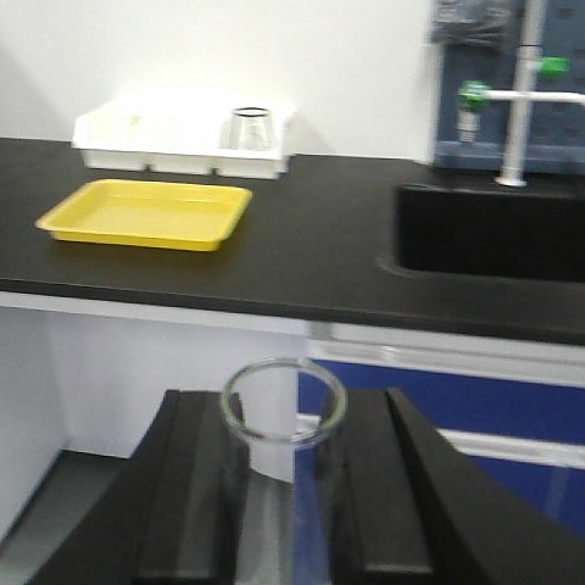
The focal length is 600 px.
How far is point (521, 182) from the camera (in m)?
1.314
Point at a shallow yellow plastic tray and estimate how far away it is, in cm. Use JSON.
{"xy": [179, 216], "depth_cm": 114.9}
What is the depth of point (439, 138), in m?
1.424
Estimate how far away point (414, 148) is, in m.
1.472
